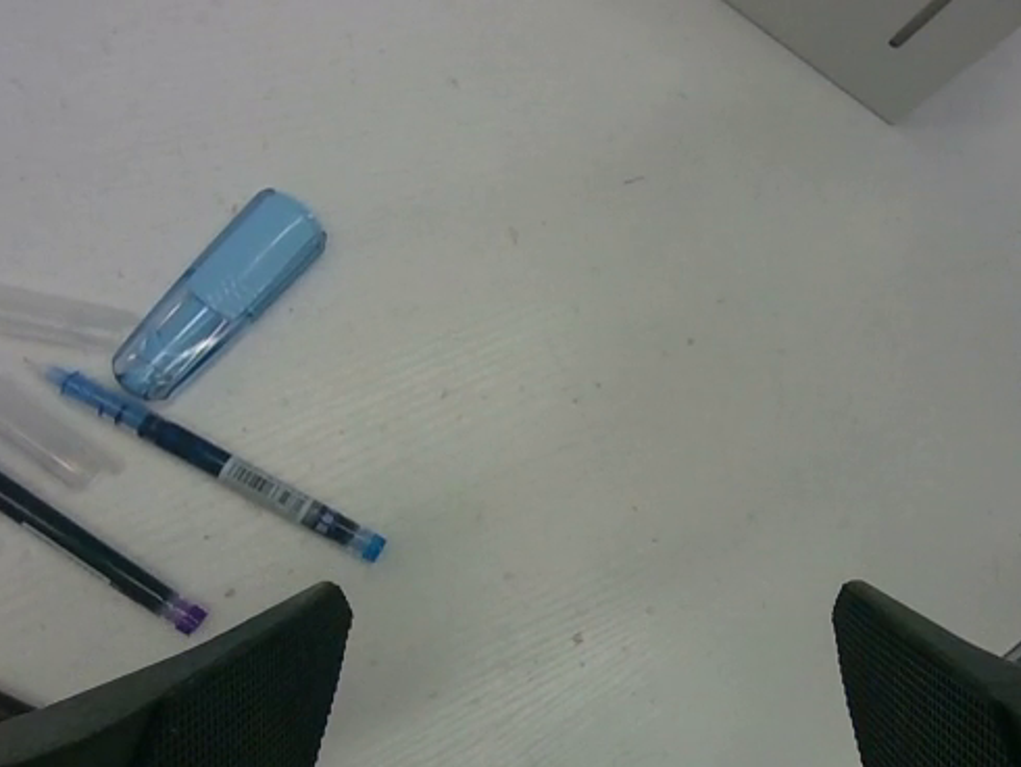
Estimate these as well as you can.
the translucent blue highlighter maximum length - 8.4 cm.
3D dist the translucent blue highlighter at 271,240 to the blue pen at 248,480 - 8.2 cm.
